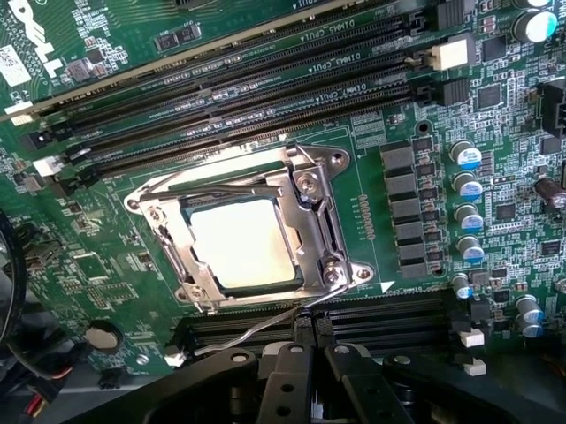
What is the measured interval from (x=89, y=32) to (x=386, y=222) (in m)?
0.133

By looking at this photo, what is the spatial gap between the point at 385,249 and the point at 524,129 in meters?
0.067

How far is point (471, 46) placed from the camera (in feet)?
0.313

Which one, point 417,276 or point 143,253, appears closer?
point 417,276

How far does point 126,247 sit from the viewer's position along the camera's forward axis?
174mm

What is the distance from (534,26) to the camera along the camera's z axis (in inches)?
3.82

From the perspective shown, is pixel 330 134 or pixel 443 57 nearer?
pixel 443 57

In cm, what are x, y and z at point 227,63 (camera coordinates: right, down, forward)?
(-1.9, -5.3, 12.1)

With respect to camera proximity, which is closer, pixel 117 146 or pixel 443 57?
pixel 443 57

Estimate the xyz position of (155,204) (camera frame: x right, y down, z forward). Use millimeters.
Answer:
(-55, -5, 150)

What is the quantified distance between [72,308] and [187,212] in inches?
4.54

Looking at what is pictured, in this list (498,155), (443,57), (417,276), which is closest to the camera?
(443,57)

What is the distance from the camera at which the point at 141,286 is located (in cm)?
18.6

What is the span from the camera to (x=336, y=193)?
141 mm

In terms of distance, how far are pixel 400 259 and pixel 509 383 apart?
0.273 feet

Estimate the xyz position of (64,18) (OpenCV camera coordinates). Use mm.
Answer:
(-78, -70, 123)

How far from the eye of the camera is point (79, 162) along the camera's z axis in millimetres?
141

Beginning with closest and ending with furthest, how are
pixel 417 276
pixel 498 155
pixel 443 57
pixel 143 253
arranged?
1. pixel 443 57
2. pixel 498 155
3. pixel 417 276
4. pixel 143 253

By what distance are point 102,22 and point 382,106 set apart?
10.2 cm

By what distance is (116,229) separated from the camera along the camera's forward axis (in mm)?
169

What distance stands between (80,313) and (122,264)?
57 millimetres

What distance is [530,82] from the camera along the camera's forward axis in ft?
0.365

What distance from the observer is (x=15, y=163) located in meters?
0.157
